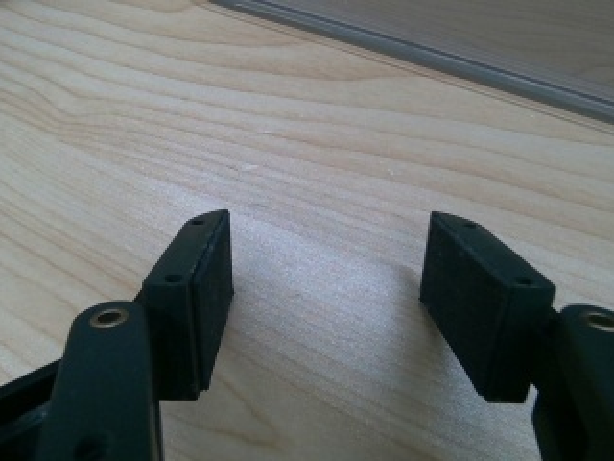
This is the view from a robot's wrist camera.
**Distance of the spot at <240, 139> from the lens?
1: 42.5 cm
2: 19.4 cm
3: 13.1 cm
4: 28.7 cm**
3

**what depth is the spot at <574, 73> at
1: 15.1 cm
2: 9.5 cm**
1

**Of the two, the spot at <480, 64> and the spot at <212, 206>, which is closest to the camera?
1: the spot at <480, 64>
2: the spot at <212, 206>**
2

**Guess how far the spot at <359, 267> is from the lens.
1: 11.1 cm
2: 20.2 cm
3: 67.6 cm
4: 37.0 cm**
1

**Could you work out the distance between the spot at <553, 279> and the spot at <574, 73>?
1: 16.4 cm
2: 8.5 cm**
2

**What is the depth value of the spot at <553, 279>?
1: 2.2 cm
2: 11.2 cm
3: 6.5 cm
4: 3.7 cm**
2

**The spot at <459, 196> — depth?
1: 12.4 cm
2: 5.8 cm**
1

